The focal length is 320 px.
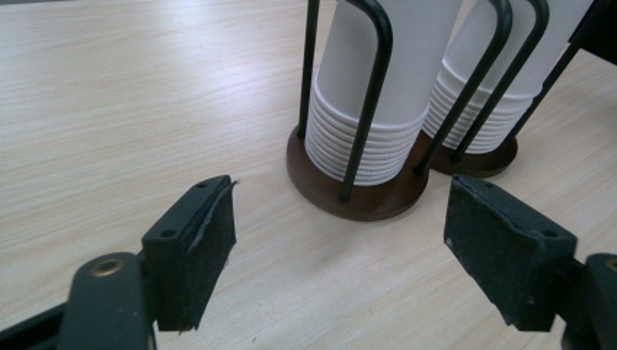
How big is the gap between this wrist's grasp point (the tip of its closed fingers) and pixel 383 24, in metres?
0.071

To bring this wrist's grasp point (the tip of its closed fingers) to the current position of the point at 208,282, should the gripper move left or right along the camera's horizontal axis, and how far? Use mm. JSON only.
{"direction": "left", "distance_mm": 36}

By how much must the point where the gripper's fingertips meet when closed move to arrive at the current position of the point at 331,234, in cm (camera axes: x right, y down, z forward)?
(0.5, 3.1, 8.9)

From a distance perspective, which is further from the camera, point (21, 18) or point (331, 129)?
point (21, 18)

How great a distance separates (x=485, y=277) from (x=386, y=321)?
103mm

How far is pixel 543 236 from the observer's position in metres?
0.065

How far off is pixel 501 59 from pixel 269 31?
26.3 cm

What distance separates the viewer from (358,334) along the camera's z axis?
0.536 feet

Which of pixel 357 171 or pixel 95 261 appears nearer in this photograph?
pixel 95 261

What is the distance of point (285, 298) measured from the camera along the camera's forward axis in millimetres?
171

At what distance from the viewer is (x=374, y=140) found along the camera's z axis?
0.183 meters

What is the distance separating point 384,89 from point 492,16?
0.329 feet

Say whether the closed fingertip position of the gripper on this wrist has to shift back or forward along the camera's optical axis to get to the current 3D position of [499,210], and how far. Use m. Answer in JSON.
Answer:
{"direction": "back", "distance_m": 0.036}

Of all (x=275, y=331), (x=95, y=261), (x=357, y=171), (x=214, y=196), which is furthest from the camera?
(x=357, y=171)

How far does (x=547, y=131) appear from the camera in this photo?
30.6 cm

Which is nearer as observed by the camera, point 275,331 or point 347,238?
point 275,331

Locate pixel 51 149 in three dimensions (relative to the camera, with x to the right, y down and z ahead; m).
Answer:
(-0.180, -0.018, 0.220)

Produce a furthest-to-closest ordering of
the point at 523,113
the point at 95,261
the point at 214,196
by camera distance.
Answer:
the point at 523,113, the point at 214,196, the point at 95,261

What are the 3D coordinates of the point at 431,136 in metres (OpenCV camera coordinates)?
(0.101, -0.031, 0.256)

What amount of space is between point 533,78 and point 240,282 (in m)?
0.227

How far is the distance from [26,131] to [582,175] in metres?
0.444

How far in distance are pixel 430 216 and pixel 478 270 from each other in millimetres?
141

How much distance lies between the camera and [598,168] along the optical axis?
0.912 ft

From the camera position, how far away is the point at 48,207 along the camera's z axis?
0.190 m

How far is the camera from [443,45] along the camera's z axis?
0.521 feet

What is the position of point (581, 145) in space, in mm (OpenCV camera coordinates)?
(262, -28, 298)

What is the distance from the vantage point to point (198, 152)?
9.20 inches
